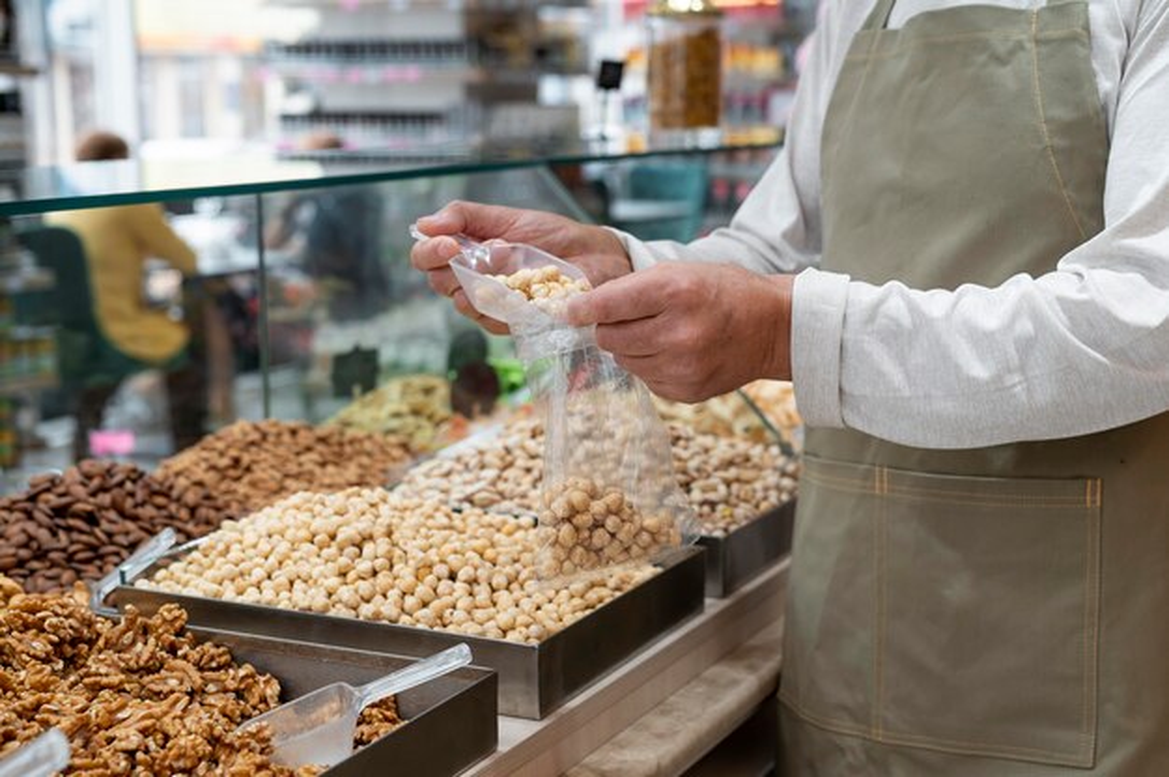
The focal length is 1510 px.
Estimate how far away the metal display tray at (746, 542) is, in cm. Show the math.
Endpoints: (794, 498), (708, 597)
True size ≈ 20.2 cm
Size in pixels = sqrt((794 - 708)^2 + (597 - 498)^2) = 131 px
Depth = focal length * true size / size in pixels = 1510 * 20.2 / 131 = 232.8 cm
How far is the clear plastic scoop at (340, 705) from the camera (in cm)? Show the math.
Endpoints: (272, 749), (471, 663)
True size ≈ 22.8 cm
Size in pixels = sqrt((471 - 272)^2 + (749 - 663)^2) = 217 px
Depth = focal length * true size / size in pixels = 1510 * 22.8 / 217 = 158.7 cm
